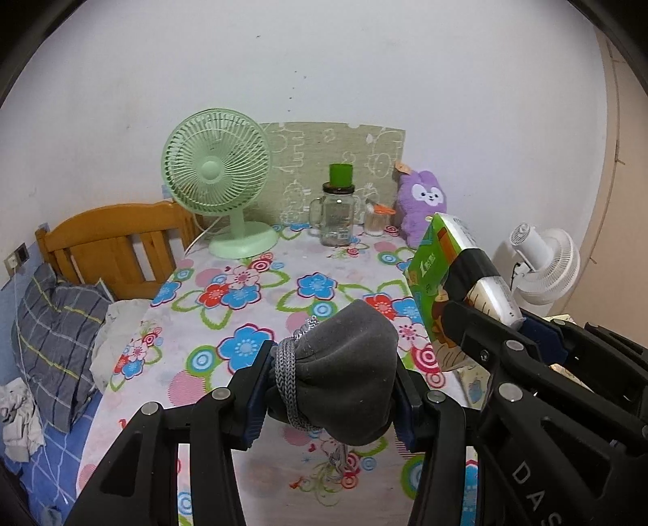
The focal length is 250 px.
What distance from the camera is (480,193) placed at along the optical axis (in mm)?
648

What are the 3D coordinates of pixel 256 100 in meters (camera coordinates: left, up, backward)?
(0.175, 0.452, -0.478)

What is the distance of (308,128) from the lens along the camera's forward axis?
21.15 inches

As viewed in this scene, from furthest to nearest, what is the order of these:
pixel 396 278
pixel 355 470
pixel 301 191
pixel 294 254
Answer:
pixel 301 191 → pixel 294 254 → pixel 396 278 → pixel 355 470

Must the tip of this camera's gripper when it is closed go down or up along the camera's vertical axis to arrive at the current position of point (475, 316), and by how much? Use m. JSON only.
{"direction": "up", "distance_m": 0.021}

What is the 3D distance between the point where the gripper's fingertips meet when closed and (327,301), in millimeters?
289

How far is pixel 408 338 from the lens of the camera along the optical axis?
354 mm

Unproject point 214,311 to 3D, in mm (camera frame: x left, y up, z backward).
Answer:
(190, -48, -389)

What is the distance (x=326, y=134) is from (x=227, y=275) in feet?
1.36

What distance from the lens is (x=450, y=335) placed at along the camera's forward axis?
102 millimetres

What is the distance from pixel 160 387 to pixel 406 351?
1.149ft

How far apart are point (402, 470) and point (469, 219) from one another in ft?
2.47

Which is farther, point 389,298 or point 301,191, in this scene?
point 301,191

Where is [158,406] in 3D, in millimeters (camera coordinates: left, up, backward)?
(57, -42, -63)

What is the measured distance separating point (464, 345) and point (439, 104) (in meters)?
0.70

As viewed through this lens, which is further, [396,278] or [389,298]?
[396,278]

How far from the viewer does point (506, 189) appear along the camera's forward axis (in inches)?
25.00

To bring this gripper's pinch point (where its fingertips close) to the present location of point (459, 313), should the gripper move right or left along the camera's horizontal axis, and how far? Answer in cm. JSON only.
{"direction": "right", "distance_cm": 5.8}

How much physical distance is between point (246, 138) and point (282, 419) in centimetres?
42.2

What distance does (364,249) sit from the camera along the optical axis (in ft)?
1.88

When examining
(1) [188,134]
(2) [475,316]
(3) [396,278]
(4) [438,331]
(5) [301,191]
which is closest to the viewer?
(2) [475,316]

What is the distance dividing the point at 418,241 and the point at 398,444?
46.4 cm

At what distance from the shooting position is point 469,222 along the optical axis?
2.320 feet

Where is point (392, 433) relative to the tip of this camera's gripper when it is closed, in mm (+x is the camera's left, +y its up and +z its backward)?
(-74, -134, -106)

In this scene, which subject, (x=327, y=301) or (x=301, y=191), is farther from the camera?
(x=301, y=191)

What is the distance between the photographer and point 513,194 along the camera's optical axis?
0.64 m

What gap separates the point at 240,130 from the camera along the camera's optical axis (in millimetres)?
347
